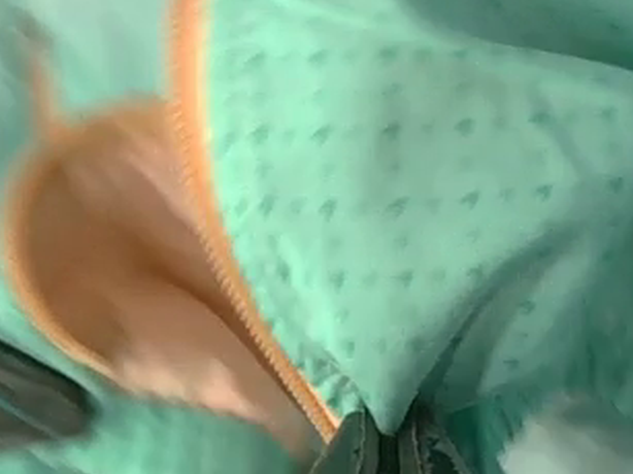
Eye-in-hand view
depth at the spot at pixel (34, 124) = 326 mm
est. distance the spot at pixel (570, 167) to the spot at pixel (273, 318) = 50 mm
farther of the spot at pixel (621, 11) and the spot at pixel (570, 167) = the spot at pixel (621, 11)
which nearer the spot at pixel (190, 382) or the spot at pixel (625, 134) = the spot at pixel (625, 134)
the spot at pixel (275, 48) depth value = 147 mm
viewer distance to the spot at pixel (273, 318) = 138 mm
